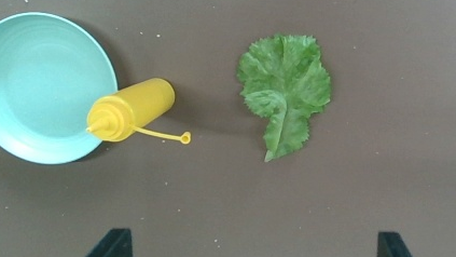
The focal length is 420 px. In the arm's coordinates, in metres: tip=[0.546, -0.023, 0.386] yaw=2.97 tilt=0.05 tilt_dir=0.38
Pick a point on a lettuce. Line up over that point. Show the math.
Lettuce: pixel (285, 79)
Spot straight below the gripper: (288, 93)
Gap right in the image ≈ -0.005 m
Gap up in the image ≈ 0.017 m
Image right, in the arm's axes = (cos(yaw), sin(yaw)) = (cos(2.97), sin(2.97)) = (-0.985, 0.171)
Image up, in the arm's axes = (-sin(yaw), cos(yaw)) = (-0.171, -0.985)
Move = gap right × image right + gap up × image up = -0.005 × (-0.985, 0.171) + 0.017 × (-0.171, -0.985) = (0.002, -0.018) m
New position = tip + move = (0.546, -0.023) + (0.002, -0.018) = (0.548, -0.041) m
Distance to move = √(0.002² + (-0.018)²) = 0.018 m
Lined up already (within 0.02 m)? 0.018 < 0.02, so yes
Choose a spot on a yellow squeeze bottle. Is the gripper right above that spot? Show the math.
Yellow squeeze bottle: pixel (119, 115)
Spot straight below the gripper: (288, 93)
Gap right in the image ≈ -0.161 m
Gap up in the image ≈ 0.000 m
Image right, in the arm's axes = (cos(yaw), sin(yaw)) = (cos(2.97), sin(2.97)) = (-0.985, 0.171)
Image up, in the arm's axes = (-sin(yaw), cos(yaw)) = (-0.171, -0.985)
Move = gap right × image right + gap up × image up = -0.161 × (-0.985, 0.171) + 0.000 × (-0.171, -0.985) = (0.159, -0.028) m
New position = tip + move = (0.546, -0.023) + (0.159, -0.028) = (0.705, -0.051) m
Distance to move = √(0.159² + (-0.028)²) = 0.161 m
Lined up (within 0.02 m)? 0.161 ≥ 0.02, so no
